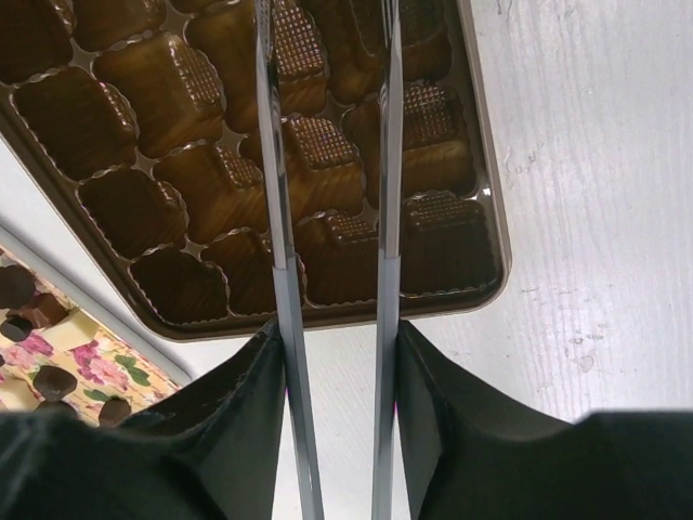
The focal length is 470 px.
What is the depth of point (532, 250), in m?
0.24
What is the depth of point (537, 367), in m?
0.28
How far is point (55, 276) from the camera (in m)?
0.31
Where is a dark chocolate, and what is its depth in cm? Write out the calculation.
Location: (8, 291)
Opposite edges: (8, 265), (8, 308)
Span in the image = 308 − 265 = 43 px
Real span ≈ 2.8 cm
Distance from the camera = focal length × real span / span in the image = 470 × 2.8 / 43 = 30.6 cm
